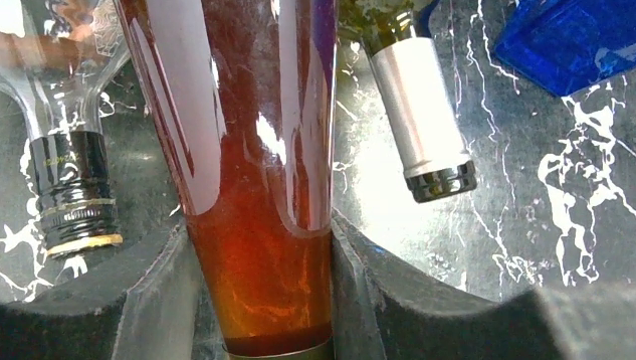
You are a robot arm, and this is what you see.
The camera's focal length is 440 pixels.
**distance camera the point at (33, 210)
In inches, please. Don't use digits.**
nine inches

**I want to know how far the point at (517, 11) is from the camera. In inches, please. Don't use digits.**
twelve inches

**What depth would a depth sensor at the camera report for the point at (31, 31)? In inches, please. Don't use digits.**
six inches

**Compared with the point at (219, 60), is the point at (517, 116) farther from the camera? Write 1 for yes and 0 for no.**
1

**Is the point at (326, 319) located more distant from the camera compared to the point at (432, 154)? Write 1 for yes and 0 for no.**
0

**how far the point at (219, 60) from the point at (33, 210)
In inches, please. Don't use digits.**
eight inches

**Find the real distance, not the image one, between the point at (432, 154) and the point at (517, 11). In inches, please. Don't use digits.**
seven inches

